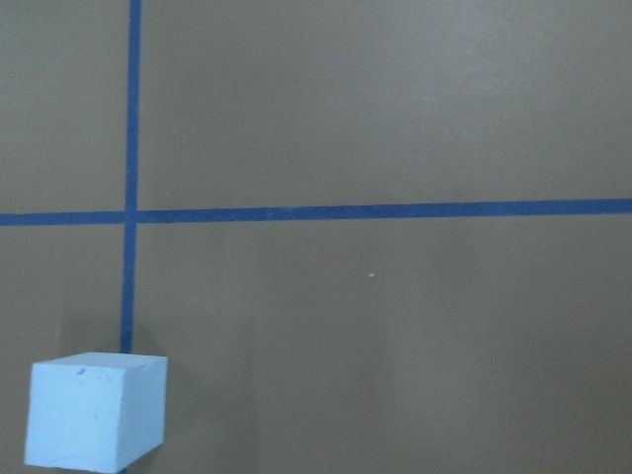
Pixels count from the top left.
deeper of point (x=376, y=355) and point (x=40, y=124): point (x=40, y=124)
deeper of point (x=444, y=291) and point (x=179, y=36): point (x=179, y=36)
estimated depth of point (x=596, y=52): 31.2 cm
